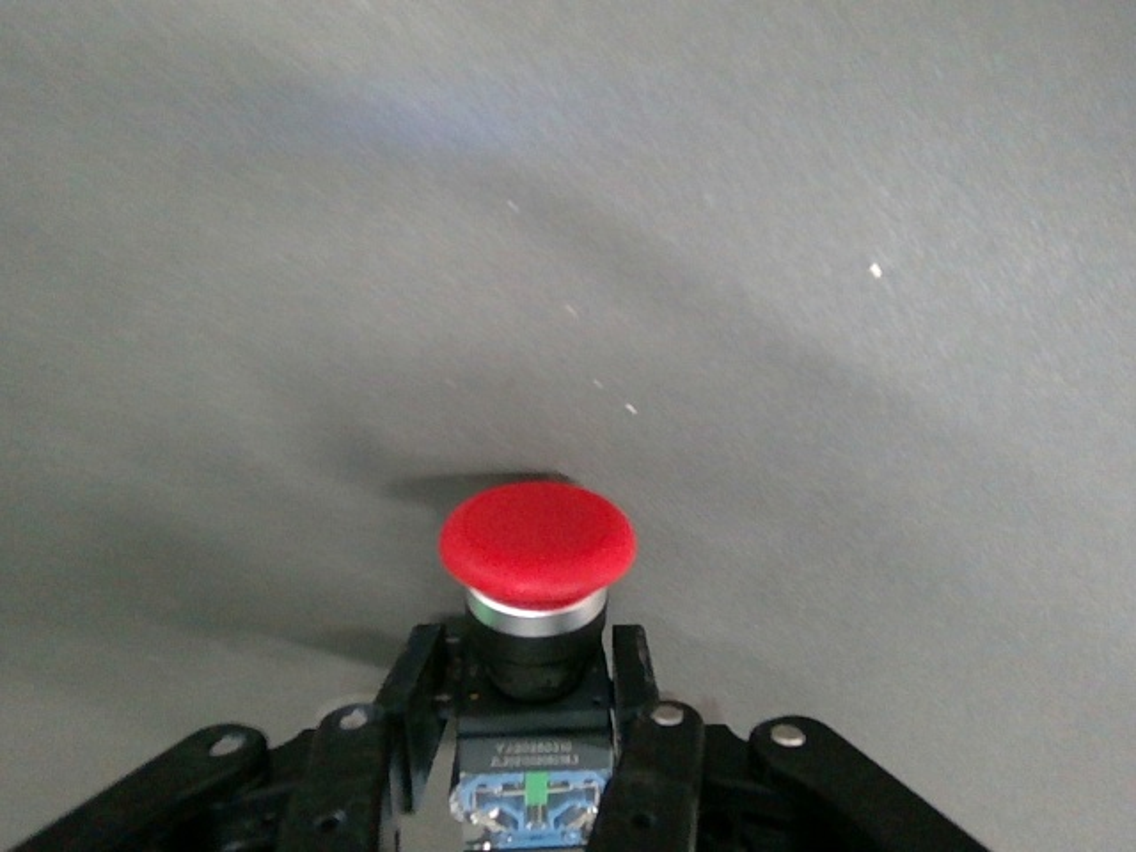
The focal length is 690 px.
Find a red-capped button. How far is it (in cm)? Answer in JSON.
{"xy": [538, 545], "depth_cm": 13.7}
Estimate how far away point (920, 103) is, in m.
0.13
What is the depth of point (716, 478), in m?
0.16
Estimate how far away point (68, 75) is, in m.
0.12
